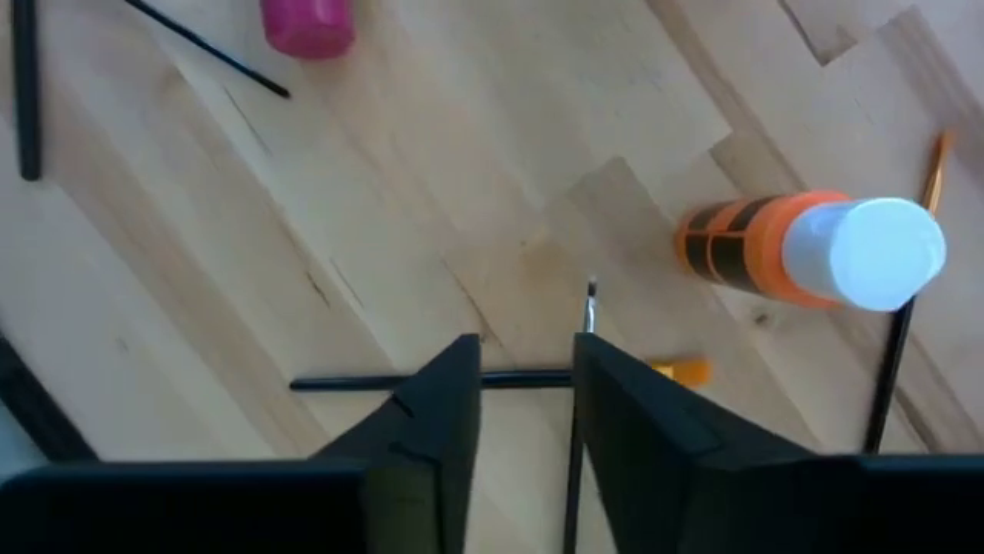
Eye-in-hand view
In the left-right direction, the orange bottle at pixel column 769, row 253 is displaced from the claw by 6.9 cm right.
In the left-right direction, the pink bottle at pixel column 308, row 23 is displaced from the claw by 7.8 cm left.
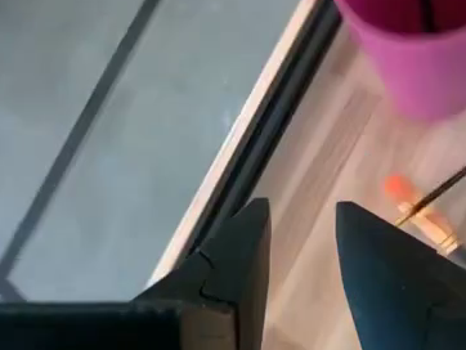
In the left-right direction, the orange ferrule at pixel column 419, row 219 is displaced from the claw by 8.6 cm right.
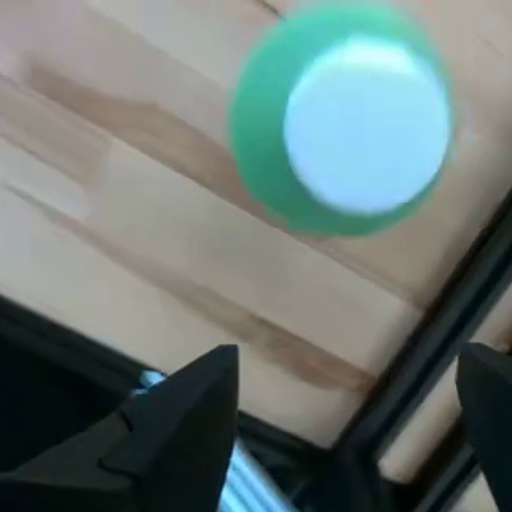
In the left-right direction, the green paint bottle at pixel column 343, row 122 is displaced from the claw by 0.5 cm left.
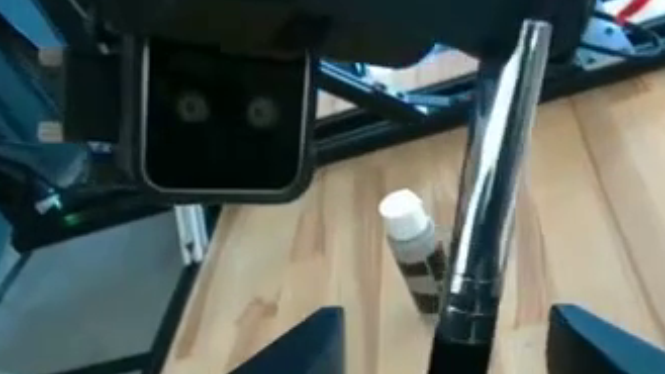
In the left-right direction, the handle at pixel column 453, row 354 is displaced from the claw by 0.3 cm left.
